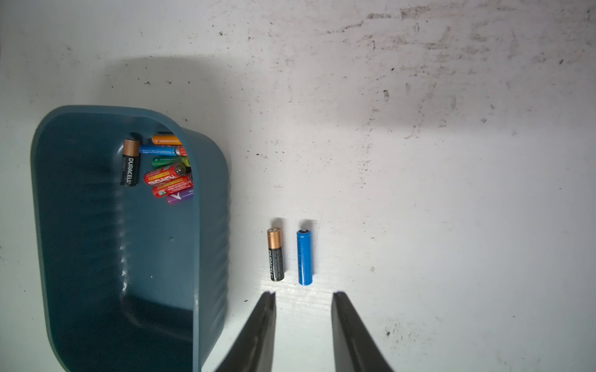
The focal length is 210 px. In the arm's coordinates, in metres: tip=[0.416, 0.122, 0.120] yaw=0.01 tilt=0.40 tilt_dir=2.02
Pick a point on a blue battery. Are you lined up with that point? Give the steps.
Blue battery: pixel (304, 257)
Going straight down, the gripper lands at: (319, 229)
Error right in the picture ≈ -0.013 m
Error up in the picture ≈ -0.023 m
Picture right, in the arm's axes = (cos(yaw), sin(yaw)) = (cos(0.01), sin(0.01)) = (1.000, 0.010)
Picture up, in the arm's axes = (-sin(yaw), cos(yaw)) = (-0.010, 1.000)
Move = error right × picture right + error up × picture up = -0.013 × (1.000, 0.010) + (-0.023) × (-0.010, 1.000) = (-0.013, -0.023) m
Goal = tip + move = (0.416, 0.122) + (-0.013, -0.023) = (0.403, 0.099) m
Length of the move = √((-0.013)² + (-0.023)²) = 0.026 m
Lined up (within 0.02 m)? 0.026 ≥ 0.02, so no
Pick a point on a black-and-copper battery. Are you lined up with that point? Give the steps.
Black-and-copper battery: pixel (275, 254)
Going straight down, the gripper lands at: (319, 229)
Error right in the picture ≈ -0.041 m
Error up in the picture ≈ -0.022 m
Picture right, in the arm's axes = (cos(yaw), sin(yaw)) = (cos(0.01), sin(0.01)) = (1.000, 0.010)
Picture up, in the arm's axes = (-sin(yaw), cos(yaw)) = (-0.010, 1.000)
Move = error right × picture right + error up × picture up = -0.041 × (1.000, 0.010) + (-0.022) × (-0.010, 1.000) = (-0.041, -0.022) m
Goal = tip + move = (0.416, 0.122) + (-0.041, -0.022) = (0.375, 0.100) m
Length of the move = √((-0.041)² + (-0.022)²) = 0.047 m
Lined up (within 0.02 m)? 0.047 ≥ 0.02, so no
